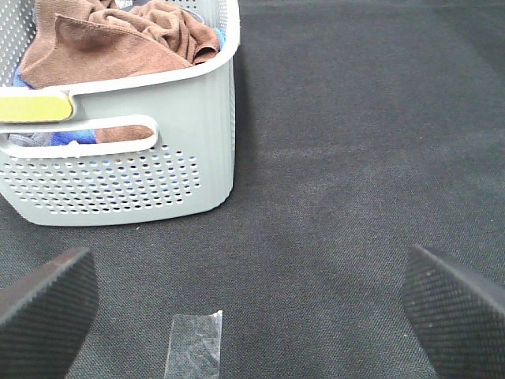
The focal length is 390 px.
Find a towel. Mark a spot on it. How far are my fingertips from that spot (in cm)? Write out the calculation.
Where the fingertips would meet: pixel (250, 274), depth: about 12.1 cm
Towel: pixel (119, 40), depth: about 45.8 cm
Forward = object depth - fingertip depth = 45.8 - 12.1 = 33.7 cm
Right of the fingertips: about -15.3 cm
Down from the fingertips: about -18.5 cm
Total distance = sqrt(forward^2 + right^2 + down^2) = sqrt(33.7^2 + (-15.3)^2 + (-18.5)^2) = 41.4 cm
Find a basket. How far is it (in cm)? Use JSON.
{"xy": [158, 169], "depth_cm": 34.4}
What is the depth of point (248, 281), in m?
0.374
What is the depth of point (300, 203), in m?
0.433
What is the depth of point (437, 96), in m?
0.549
